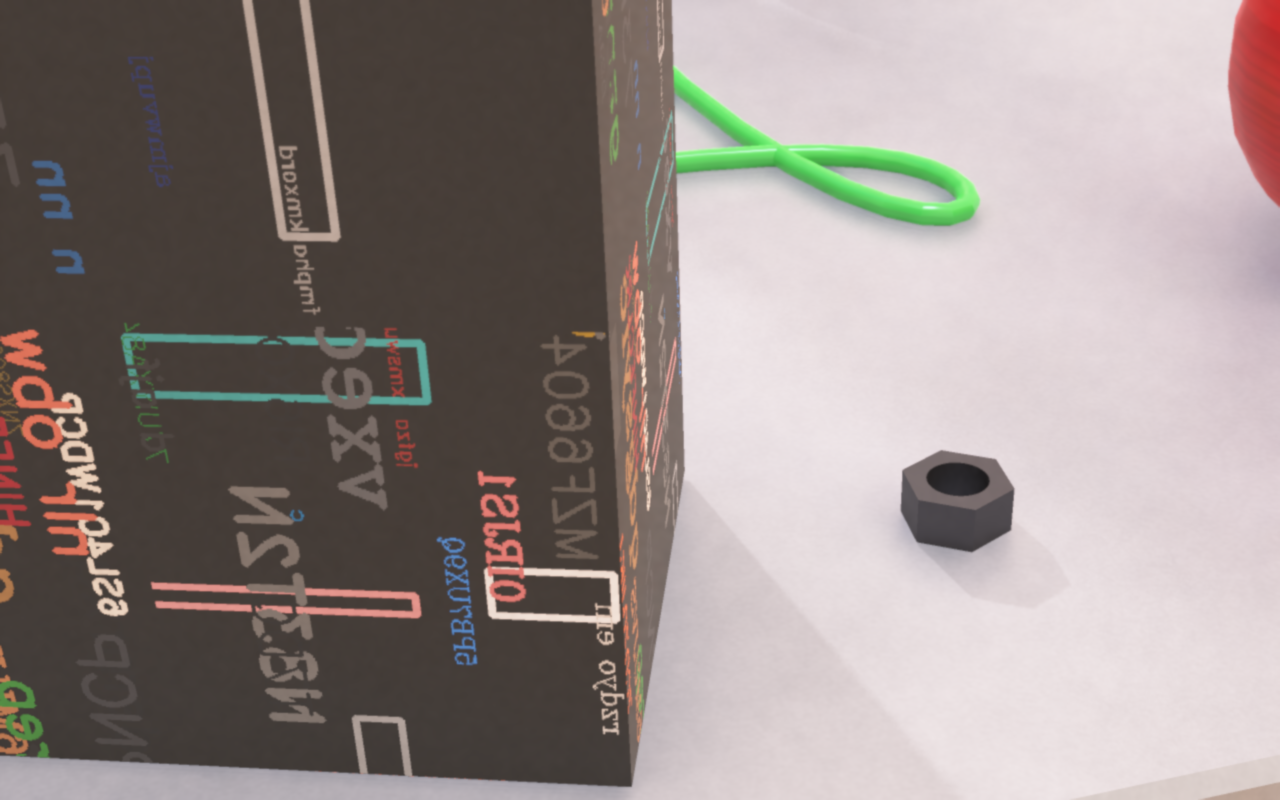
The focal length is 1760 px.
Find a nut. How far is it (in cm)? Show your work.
Position in the image: (957, 500)
Endpoints: (901, 496), (1012, 505)
Span in pixels = √((1012 - 901)² + (505 - 496)²) = 111 px
Actual span ≈ 1.4 cm
Distance = focal length · actual span / span in pixels = 1760 · 1.4 / 111 = 22.2 cm
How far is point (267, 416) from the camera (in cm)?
17.1
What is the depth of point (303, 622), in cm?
18.4
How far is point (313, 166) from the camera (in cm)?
15.7
